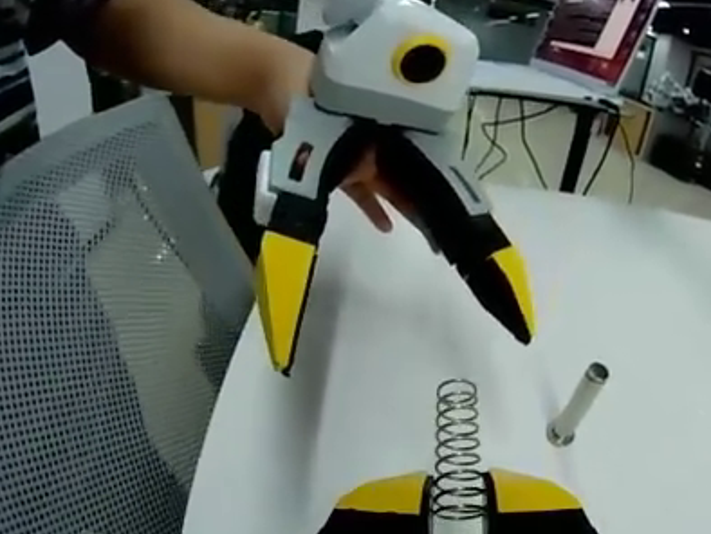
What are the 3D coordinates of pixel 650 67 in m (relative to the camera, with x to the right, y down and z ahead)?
(3.758, -2.963, 3.563)

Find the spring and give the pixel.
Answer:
(459, 428)

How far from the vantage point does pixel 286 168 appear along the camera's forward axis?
0.529 ft

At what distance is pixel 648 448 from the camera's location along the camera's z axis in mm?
157

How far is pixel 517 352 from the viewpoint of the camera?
235 mm

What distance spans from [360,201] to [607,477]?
0.764 ft

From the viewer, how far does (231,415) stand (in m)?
0.203

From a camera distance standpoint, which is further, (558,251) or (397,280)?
(558,251)

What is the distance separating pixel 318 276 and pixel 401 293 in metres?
0.071

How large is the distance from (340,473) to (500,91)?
0.466 meters

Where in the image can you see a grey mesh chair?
[53,406]

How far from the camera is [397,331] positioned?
0.259m

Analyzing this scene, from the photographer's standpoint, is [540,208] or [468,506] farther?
[540,208]

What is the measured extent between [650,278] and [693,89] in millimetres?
4838

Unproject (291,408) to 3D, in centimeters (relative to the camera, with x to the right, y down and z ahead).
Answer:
(-3.9, 7.9, 20.7)

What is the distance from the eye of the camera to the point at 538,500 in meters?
0.071

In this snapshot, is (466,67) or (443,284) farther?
(443,284)

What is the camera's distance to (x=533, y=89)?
1.429 feet

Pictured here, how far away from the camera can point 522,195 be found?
468 millimetres
